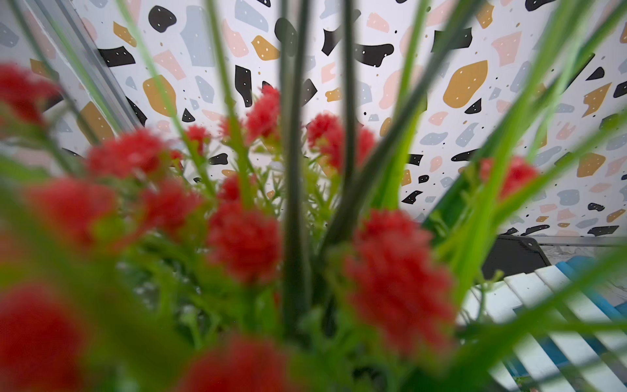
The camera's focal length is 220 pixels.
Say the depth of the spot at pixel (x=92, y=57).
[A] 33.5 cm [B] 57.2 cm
[A] 33.5 cm
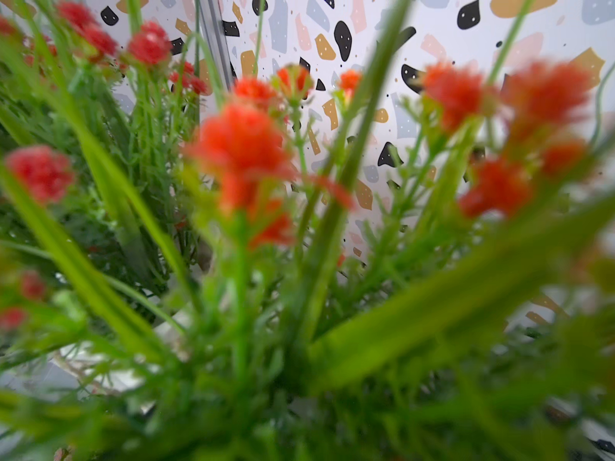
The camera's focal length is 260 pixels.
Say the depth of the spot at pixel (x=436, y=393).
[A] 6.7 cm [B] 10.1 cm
[A] 6.7 cm
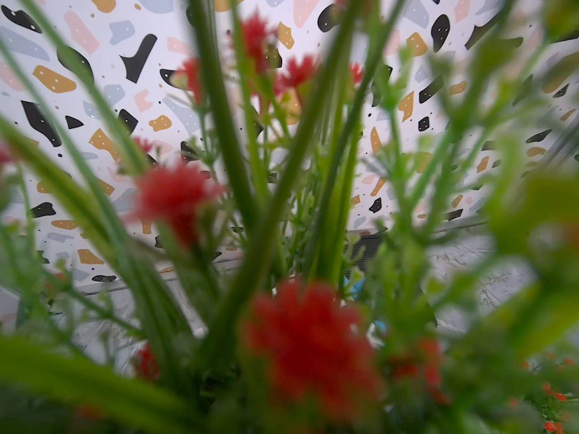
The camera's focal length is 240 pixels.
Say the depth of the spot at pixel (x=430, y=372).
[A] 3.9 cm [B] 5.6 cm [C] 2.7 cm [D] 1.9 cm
[B] 5.6 cm
